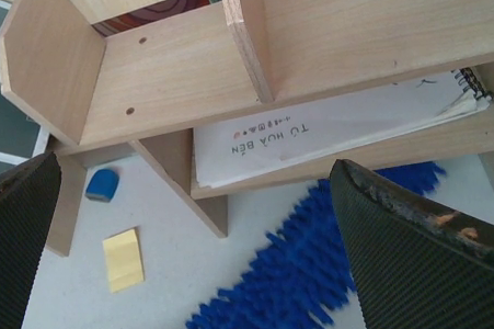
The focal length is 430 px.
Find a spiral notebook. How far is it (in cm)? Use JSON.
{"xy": [242, 148], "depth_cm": 46.9}
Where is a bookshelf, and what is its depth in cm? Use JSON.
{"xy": [455, 0], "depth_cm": 33.1}
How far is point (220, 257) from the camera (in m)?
0.555
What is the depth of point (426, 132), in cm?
41.0
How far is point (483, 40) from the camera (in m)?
0.302
